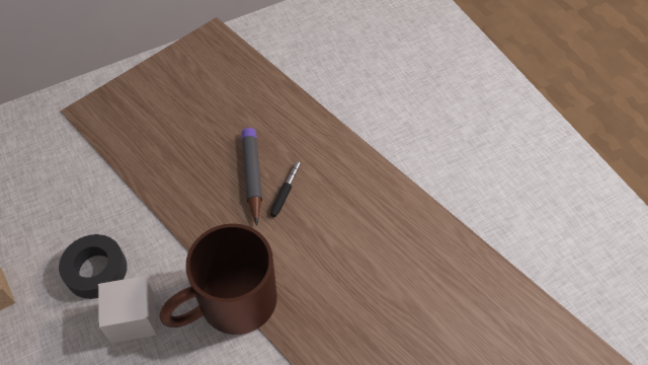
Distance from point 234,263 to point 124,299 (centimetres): 11 centimetres
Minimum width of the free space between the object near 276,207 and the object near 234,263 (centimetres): 6 centimetres
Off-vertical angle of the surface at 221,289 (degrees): 90°
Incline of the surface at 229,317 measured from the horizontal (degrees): 89°
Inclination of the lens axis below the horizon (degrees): 57°
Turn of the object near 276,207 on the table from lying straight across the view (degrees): 69°
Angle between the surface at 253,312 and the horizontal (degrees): 89°
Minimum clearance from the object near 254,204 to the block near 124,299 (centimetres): 12 centimetres
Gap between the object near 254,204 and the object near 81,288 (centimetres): 13 centimetres
